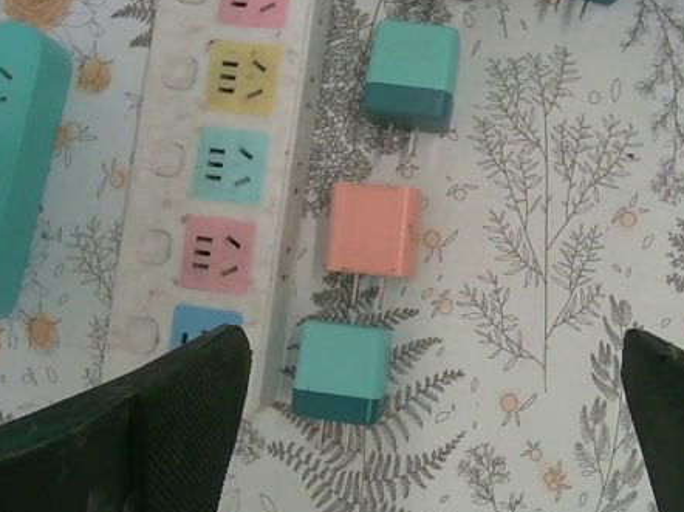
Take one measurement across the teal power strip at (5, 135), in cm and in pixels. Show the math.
Actual size ≈ 14.5 cm
Edge pixels: (5, 23), (5, 314)
Size in the image = 314 - 23 = 291 px
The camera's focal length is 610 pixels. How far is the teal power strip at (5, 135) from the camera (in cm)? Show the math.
Depth = focal length × actual size / size in the image = 610 × 14.5 / 291 = 30.4 cm
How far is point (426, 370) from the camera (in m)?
0.30
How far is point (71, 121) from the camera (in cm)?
32.2
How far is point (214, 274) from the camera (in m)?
0.28
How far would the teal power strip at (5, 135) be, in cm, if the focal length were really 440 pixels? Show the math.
Depth = focal length × actual size / size in the image = 440 × 14.5 / 291 = 21.9 cm
